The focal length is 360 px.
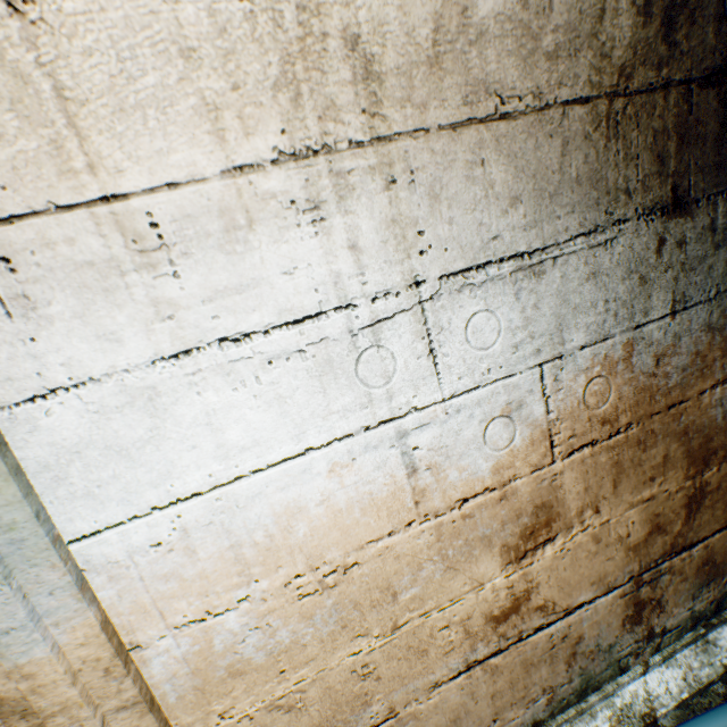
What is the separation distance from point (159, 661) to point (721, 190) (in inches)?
84.6

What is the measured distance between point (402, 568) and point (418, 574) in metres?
0.06

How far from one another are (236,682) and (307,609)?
0.89ft

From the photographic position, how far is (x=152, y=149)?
2.33 feet

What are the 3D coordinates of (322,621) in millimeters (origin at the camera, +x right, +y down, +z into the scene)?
(-120, 747, 1051)

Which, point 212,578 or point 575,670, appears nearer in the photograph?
point 212,578

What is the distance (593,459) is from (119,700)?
59.0 inches

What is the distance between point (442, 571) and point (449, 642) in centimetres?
28

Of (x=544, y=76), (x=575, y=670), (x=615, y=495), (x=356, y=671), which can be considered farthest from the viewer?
(x=575, y=670)

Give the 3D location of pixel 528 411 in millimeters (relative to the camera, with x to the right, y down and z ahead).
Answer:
(508, 148, 1116)

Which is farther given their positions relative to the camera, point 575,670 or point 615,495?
point 575,670

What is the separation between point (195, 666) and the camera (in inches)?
38.1

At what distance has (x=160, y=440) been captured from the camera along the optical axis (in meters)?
0.84

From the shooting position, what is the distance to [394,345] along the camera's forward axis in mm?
957

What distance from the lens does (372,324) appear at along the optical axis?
93cm

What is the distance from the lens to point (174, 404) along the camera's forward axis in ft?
2.74

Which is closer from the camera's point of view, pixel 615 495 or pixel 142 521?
pixel 142 521

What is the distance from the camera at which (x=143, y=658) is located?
3.03 ft

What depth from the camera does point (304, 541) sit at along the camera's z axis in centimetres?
99

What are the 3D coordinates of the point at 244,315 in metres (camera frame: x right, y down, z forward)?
(-0.27, -0.11, 0.84)

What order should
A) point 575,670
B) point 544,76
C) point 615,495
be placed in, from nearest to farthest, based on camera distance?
point 544,76 → point 615,495 → point 575,670

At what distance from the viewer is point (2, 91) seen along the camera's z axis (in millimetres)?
620

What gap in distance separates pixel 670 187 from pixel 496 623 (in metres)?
1.51
